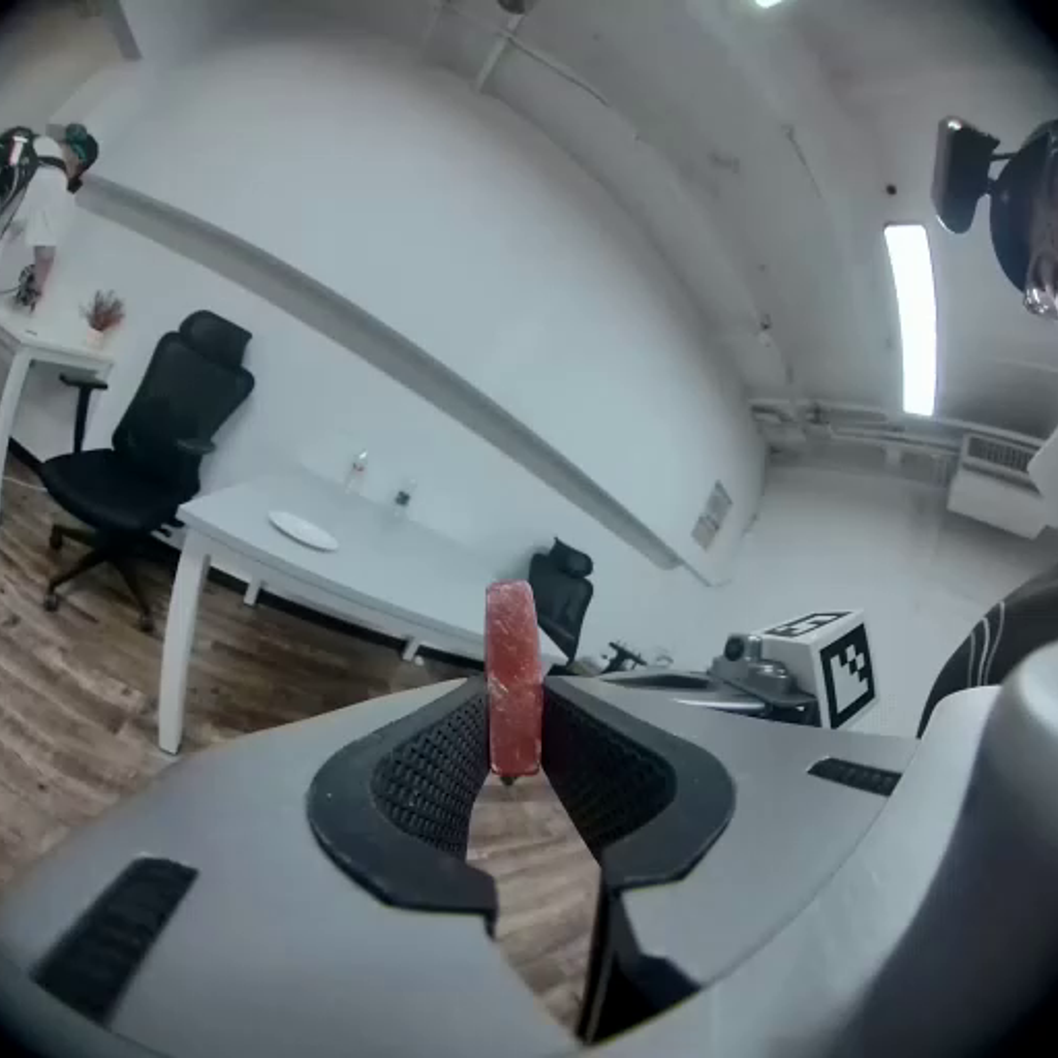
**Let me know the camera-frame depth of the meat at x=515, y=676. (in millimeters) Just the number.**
102

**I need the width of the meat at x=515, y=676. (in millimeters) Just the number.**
19

